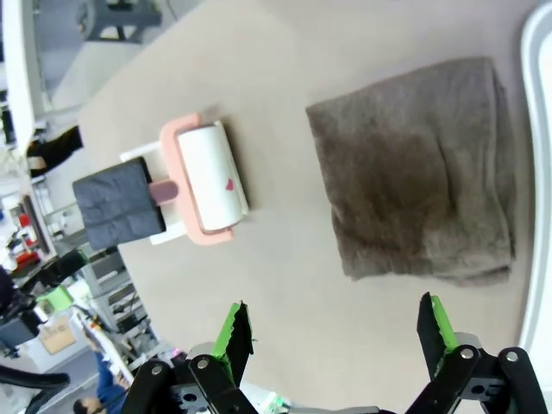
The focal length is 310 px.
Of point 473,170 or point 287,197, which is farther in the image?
point 287,197

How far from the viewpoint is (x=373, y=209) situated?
249mm

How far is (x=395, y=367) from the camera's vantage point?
1.020 feet

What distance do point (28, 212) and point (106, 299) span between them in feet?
2.437

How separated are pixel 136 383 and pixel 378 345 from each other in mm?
297

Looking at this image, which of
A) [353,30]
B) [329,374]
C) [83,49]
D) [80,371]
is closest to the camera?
[353,30]

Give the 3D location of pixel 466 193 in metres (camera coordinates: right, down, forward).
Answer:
(0.140, -0.016, 0.196)

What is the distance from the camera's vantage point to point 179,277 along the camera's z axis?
532mm

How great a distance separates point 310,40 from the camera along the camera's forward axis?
9.32 inches

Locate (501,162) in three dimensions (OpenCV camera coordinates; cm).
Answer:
(16.1, -3.8, 17.7)

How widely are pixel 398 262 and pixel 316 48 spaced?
19.2 cm

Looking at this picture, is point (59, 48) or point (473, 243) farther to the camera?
point (59, 48)

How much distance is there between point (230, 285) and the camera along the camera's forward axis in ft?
1.442

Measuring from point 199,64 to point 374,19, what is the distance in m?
0.203

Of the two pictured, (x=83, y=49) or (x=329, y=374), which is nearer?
(x=329, y=374)

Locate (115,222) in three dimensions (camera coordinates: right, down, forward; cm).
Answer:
(-16.1, 0.7, 29.8)

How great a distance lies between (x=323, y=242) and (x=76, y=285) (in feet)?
6.268

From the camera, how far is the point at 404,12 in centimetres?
18.3

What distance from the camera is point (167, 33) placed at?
0.333 meters

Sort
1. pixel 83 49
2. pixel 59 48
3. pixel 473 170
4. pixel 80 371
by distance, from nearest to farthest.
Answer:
pixel 473 170
pixel 83 49
pixel 59 48
pixel 80 371

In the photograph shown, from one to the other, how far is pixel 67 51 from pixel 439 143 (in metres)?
3.107

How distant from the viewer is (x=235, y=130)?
327 millimetres

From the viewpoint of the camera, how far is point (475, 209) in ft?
0.634
